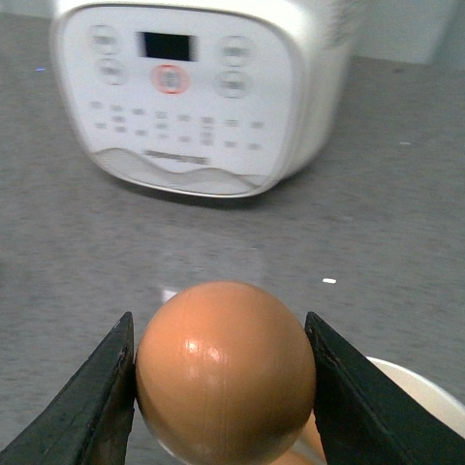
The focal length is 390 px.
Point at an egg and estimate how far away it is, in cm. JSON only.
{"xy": [227, 368], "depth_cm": 7.4}
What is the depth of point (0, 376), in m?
0.235
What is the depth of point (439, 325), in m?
0.234
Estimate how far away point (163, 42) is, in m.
0.196
